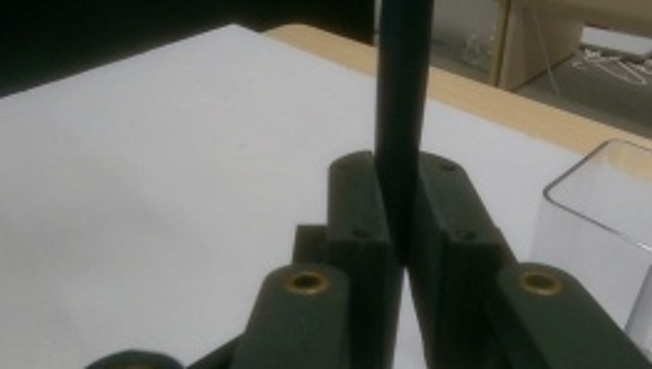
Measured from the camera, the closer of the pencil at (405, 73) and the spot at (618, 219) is the pencil at (405, 73).
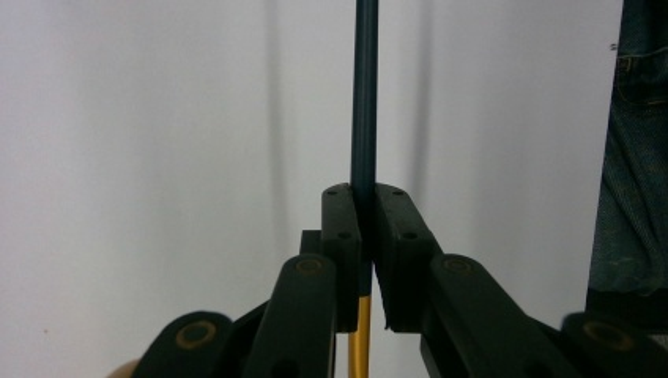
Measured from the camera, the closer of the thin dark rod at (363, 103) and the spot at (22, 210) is the thin dark rod at (363, 103).
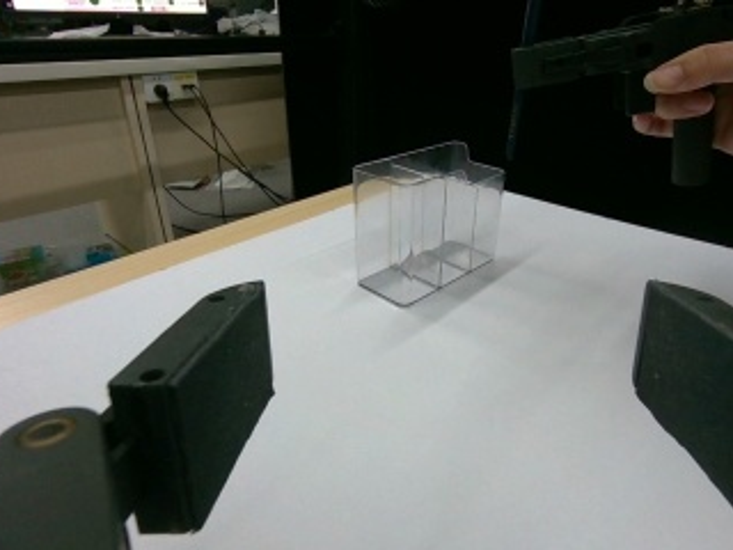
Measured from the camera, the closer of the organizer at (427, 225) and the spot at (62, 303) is the organizer at (427, 225).
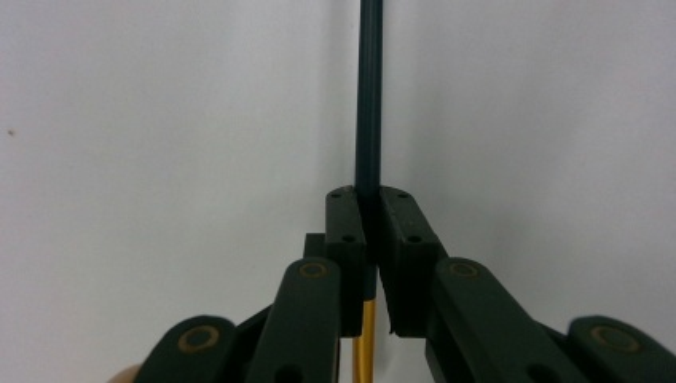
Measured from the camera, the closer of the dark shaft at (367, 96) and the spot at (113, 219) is the dark shaft at (367, 96).
